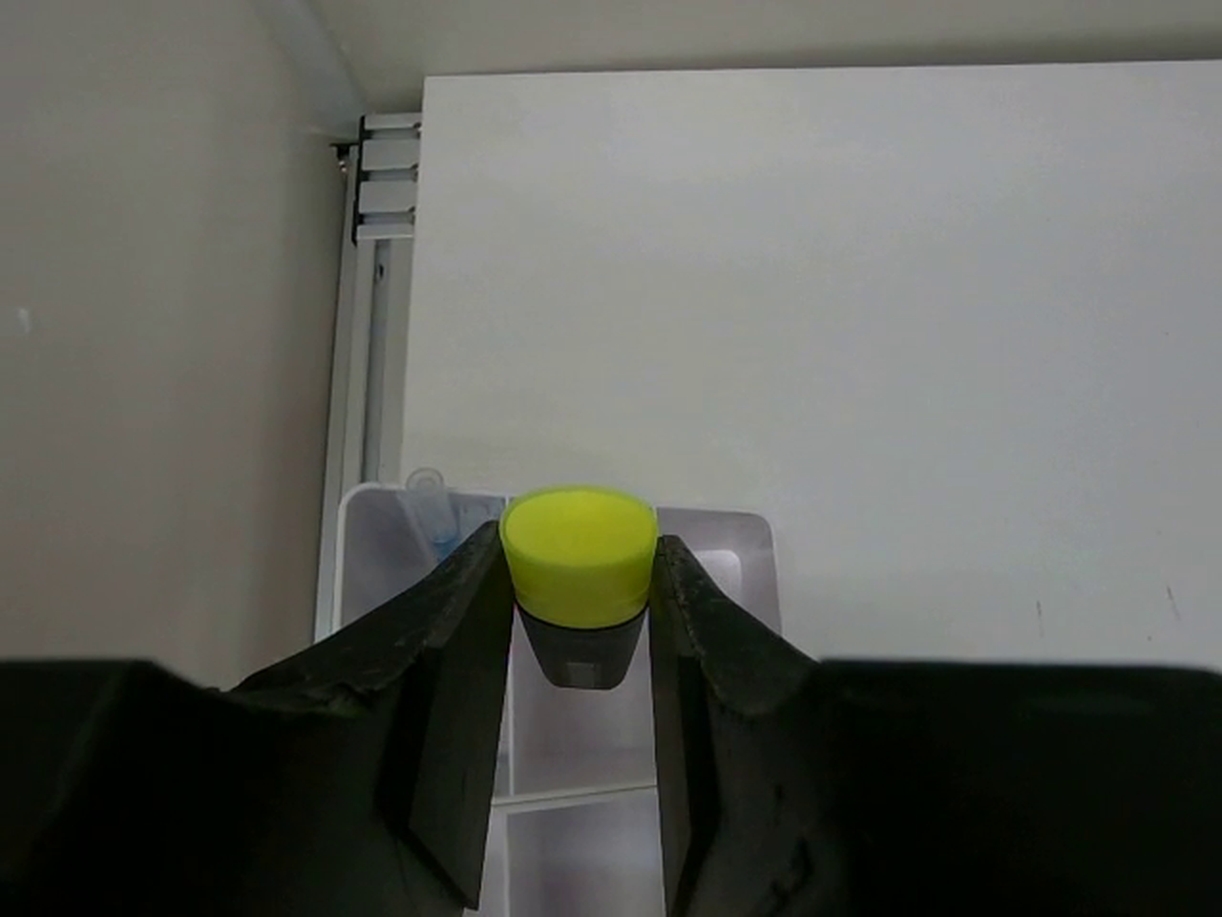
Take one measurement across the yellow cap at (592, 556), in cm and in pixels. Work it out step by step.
Real size ≈ 2.4 cm
Opposite edges: (506, 556), (652, 556)
Size in pixels = 652 - 506 = 146 px
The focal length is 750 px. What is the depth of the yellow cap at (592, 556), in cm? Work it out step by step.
Distance = focal length · real size / size in pixels = 750 · 2.4 / 146 = 12.3 cm
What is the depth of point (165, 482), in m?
0.281
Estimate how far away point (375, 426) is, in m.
0.399
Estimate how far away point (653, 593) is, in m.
0.121
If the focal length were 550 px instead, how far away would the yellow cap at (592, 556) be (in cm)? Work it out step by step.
Distance = focal length · real size / size in pixels = 550 · 2.4 / 146 = 9.0 cm
